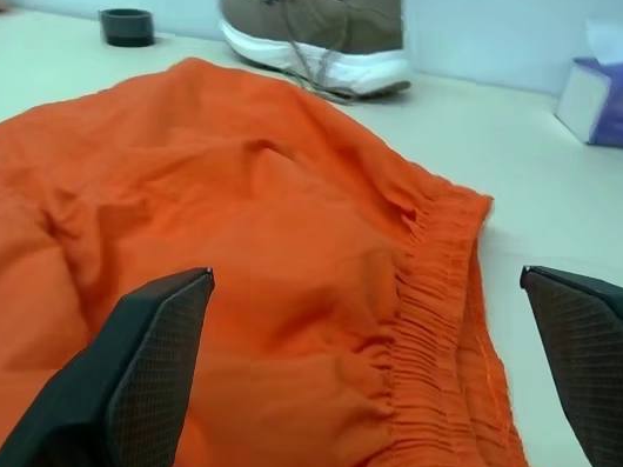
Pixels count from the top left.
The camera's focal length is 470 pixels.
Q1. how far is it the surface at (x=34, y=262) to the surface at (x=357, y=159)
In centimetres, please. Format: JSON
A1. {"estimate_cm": 19.2}

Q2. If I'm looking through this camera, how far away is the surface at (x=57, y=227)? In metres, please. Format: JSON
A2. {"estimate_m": 0.219}

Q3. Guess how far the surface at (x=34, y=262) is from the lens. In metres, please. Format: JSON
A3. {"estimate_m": 0.188}

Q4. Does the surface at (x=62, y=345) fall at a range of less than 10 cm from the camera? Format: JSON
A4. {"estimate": false}

